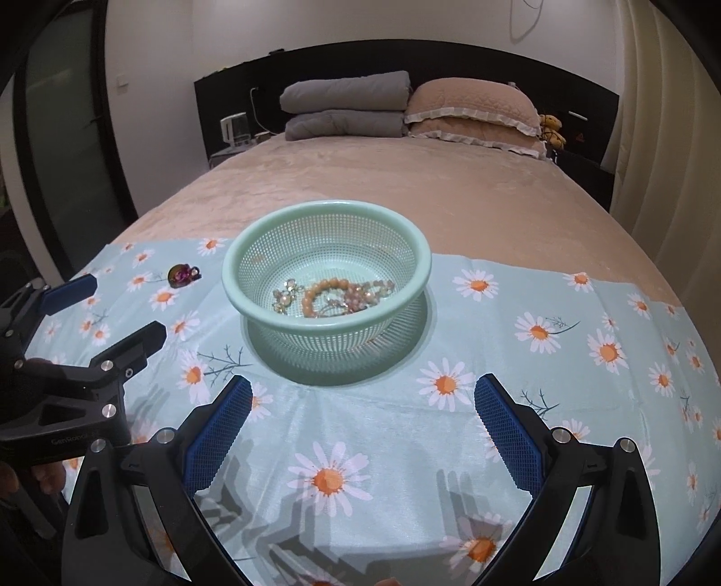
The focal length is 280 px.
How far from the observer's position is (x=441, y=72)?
1103 millimetres

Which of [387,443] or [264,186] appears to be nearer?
[387,443]

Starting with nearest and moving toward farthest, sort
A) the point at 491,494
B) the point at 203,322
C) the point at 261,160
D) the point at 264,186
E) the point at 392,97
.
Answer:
the point at 491,494
the point at 203,322
the point at 264,186
the point at 261,160
the point at 392,97

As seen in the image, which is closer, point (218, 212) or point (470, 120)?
point (218, 212)

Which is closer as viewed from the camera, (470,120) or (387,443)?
(387,443)

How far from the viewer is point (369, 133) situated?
1.125m

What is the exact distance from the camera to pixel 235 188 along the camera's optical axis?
2.195ft

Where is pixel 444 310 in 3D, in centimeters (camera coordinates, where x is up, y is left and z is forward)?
(-1.1, -9.5, 29.7)

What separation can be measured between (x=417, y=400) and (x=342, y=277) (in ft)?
0.596

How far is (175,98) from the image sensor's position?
129.4 centimetres

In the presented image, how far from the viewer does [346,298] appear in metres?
0.310

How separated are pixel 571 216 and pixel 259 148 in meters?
1.245

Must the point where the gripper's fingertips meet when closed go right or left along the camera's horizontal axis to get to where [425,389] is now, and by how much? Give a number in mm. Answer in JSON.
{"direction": "right", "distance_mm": 58}

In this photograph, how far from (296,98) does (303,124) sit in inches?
5.85

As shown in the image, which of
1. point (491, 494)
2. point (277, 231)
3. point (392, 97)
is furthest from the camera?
point (392, 97)

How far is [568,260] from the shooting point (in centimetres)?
35.8

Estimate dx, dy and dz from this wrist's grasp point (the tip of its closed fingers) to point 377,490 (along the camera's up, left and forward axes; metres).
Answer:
(-0.105, -0.013, 0.042)

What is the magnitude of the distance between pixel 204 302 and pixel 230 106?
6.541 ft

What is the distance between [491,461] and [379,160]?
80.7 centimetres

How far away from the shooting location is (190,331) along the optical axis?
0.907 feet

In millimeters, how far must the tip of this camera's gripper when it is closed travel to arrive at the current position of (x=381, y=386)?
118

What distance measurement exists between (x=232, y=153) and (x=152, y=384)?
1.622m

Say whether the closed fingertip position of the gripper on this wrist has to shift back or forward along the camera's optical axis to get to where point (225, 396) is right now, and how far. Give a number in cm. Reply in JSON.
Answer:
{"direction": "back", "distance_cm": 4.0}

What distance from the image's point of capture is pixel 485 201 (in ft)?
1.707

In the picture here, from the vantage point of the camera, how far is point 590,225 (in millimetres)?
477

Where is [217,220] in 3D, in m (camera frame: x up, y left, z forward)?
(0.167, 0.296, 0.512)

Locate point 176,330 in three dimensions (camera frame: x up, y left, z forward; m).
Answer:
(-0.037, 0.223, 0.285)
